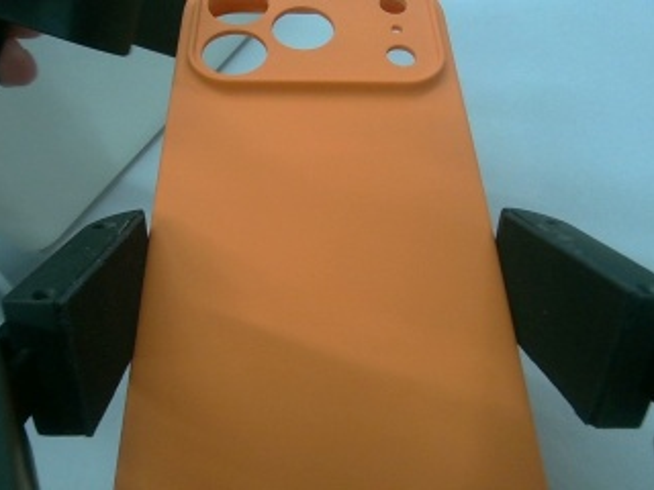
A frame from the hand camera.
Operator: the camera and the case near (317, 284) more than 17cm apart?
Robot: nope
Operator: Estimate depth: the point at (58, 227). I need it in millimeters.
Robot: 243mm
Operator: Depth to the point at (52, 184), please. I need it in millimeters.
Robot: 233mm
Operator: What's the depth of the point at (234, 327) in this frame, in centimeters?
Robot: 8.1cm
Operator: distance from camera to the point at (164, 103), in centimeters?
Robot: 27.7cm
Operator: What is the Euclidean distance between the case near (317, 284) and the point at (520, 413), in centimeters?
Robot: 4.1cm
